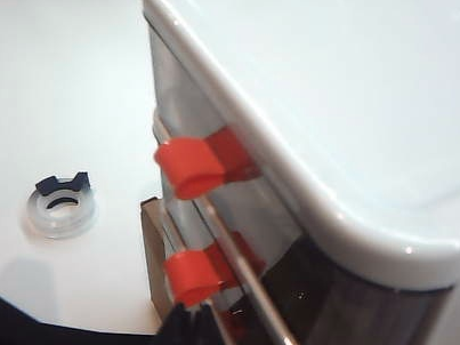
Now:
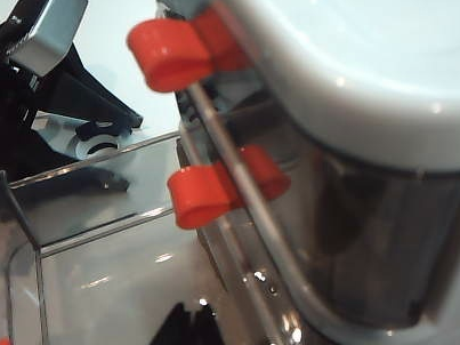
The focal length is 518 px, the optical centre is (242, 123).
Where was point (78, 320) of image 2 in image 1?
out of view
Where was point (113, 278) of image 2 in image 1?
hidden
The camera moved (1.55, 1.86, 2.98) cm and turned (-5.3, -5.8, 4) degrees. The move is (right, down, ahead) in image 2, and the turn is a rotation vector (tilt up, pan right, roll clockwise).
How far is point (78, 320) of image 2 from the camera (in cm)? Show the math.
Match in image 1: out of view, so can't triangulate
Depth by eye ≈ 30.4 cm
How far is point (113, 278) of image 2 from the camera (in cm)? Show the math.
Match in image 1: hidden, so can't triangulate
Depth by eye ≈ 32.1 cm
